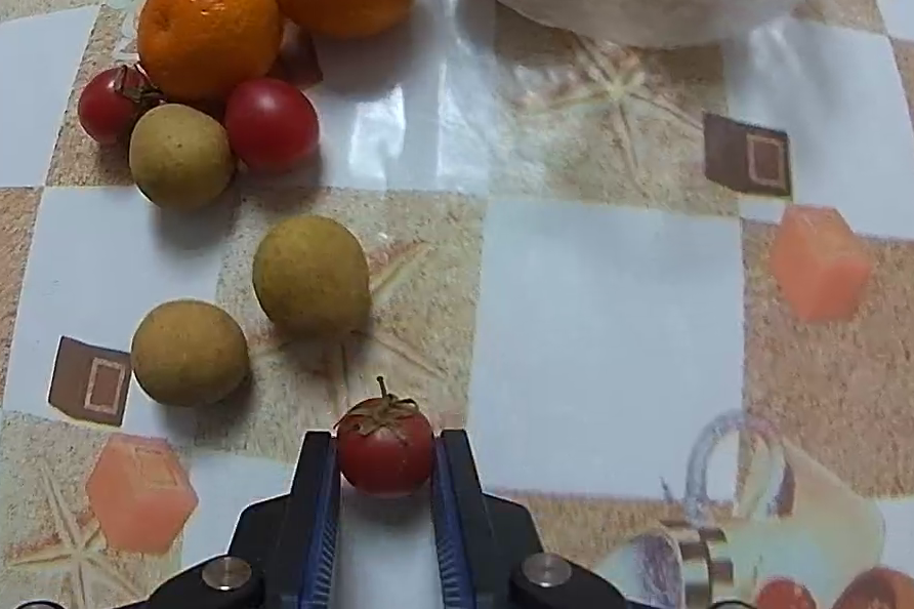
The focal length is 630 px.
Along the camera's viewing axis, the red stemmed tomato @ (382, 438) is 5 inches out.
